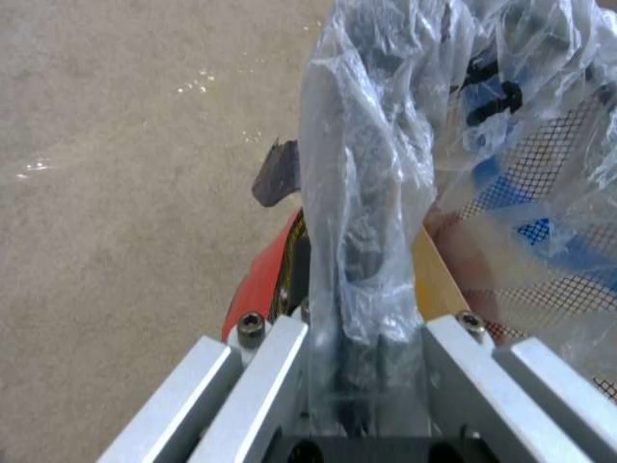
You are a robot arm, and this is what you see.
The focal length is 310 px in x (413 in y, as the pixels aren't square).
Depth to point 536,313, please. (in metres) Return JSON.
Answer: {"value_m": 0.198}
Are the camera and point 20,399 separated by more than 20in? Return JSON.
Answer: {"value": false}
